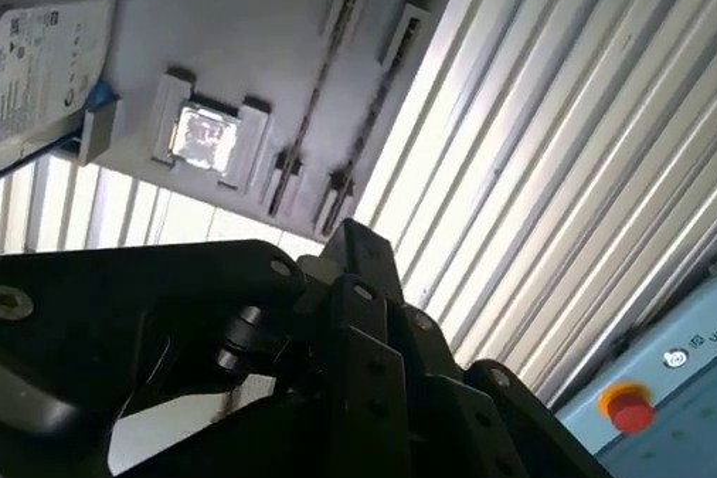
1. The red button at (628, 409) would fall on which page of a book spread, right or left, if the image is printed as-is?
right
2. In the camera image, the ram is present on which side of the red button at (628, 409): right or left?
left
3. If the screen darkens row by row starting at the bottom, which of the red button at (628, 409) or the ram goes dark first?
the red button
